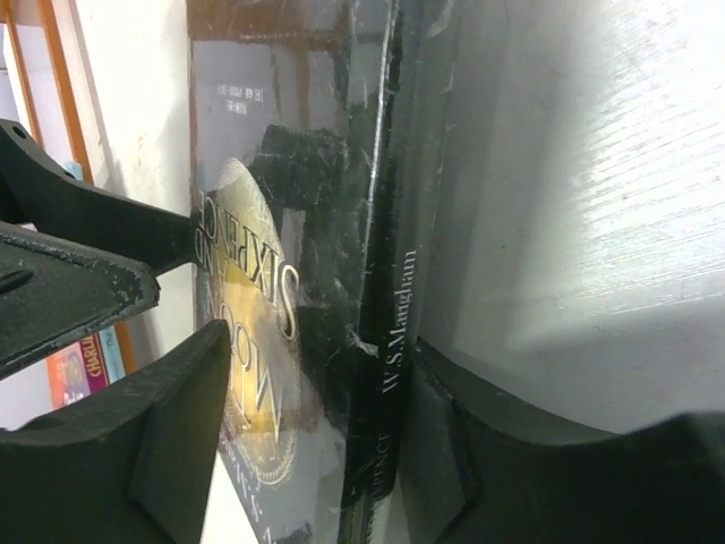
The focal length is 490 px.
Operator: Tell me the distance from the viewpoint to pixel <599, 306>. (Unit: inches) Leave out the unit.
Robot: 4.1
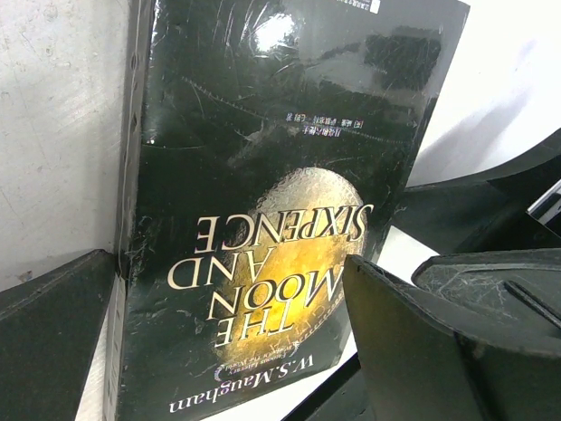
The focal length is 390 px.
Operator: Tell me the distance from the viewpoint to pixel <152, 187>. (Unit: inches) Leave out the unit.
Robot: 5.0
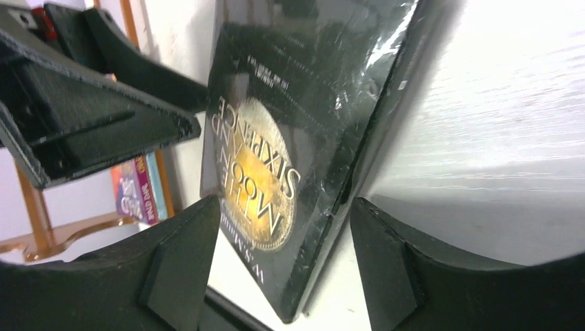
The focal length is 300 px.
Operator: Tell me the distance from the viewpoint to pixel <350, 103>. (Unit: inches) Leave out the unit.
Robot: 5.0
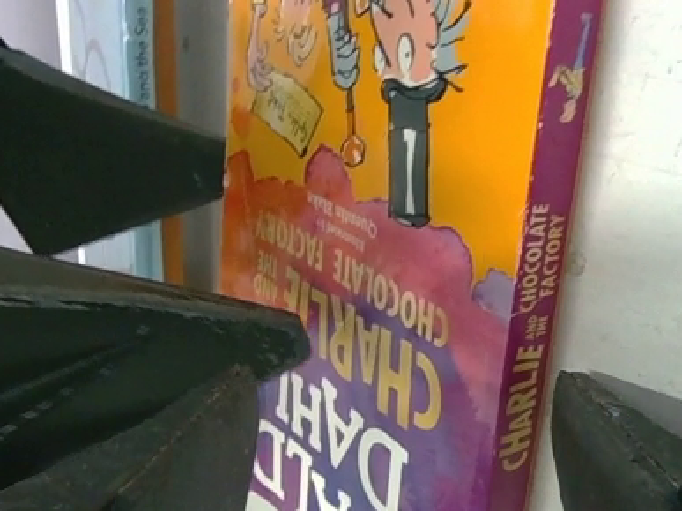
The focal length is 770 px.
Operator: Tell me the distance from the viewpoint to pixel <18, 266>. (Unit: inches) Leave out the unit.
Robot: 5.9
